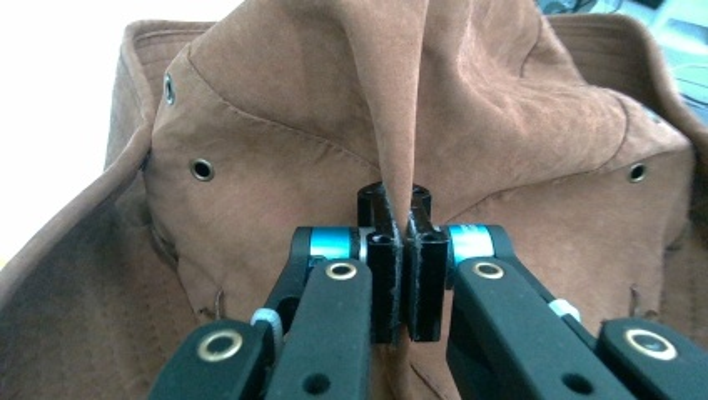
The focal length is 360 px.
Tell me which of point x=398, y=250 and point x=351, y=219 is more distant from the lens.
point x=351, y=219
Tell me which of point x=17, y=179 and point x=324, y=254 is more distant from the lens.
point x=17, y=179
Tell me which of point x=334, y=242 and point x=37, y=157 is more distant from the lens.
point x=37, y=157
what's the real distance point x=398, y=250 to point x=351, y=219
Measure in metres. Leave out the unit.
0.047
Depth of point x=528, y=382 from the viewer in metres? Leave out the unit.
0.048
